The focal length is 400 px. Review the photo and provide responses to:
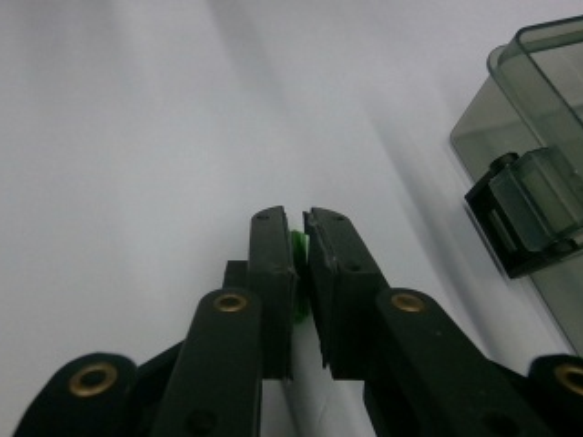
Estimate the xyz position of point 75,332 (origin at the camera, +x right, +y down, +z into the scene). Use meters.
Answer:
(-0.058, 0.031, 0.102)

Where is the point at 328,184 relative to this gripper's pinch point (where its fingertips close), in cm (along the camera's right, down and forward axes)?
(1.1, -1.7, 1.4)

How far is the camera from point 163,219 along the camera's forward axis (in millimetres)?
118

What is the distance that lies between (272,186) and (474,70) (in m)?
0.092

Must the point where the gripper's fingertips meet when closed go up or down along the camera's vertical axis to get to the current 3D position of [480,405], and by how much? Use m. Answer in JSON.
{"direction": "down", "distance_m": 0.016}

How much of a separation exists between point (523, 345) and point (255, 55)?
5.03 inches

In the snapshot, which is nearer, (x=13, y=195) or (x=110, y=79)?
(x=13, y=195)

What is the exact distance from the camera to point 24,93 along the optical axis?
5.27 inches

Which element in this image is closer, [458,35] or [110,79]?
[110,79]

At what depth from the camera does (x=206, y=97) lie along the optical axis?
5.44 inches

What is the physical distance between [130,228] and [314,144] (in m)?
0.065

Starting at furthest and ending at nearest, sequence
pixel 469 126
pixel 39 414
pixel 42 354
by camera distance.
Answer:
pixel 469 126 → pixel 42 354 → pixel 39 414

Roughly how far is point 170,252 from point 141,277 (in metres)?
0.011

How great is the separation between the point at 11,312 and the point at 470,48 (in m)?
0.181

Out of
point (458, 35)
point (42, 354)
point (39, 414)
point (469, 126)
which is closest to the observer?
point (39, 414)

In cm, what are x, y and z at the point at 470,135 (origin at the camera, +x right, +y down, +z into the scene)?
(5.4, -2.5, 12.3)

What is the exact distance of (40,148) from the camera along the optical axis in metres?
0.125

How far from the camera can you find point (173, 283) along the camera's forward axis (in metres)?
0.110

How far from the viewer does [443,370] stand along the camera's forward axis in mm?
55

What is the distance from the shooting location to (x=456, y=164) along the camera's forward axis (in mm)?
134

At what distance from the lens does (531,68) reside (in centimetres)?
9.6

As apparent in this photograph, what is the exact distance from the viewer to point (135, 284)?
0.109 meters

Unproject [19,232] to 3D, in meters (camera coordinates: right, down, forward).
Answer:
(-0.082, 0.004, 0.113)

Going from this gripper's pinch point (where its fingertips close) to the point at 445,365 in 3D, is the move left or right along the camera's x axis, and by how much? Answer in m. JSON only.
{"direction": "right", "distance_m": 0.020}

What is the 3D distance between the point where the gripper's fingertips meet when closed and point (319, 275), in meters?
0.032

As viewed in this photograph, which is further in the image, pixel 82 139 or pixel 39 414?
pixel 82 139

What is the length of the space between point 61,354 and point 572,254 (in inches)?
5.05
